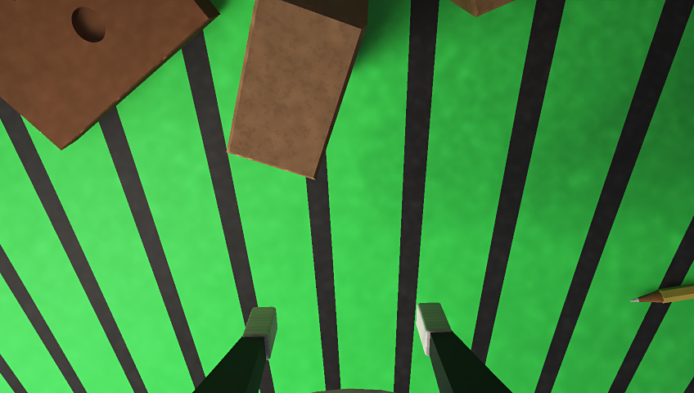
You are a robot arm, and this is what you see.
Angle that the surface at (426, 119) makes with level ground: 0°
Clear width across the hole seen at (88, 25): 0.012 m
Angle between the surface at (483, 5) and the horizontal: 0°
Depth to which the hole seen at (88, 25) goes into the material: 0.003 m
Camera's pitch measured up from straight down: 31°
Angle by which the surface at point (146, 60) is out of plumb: 90°
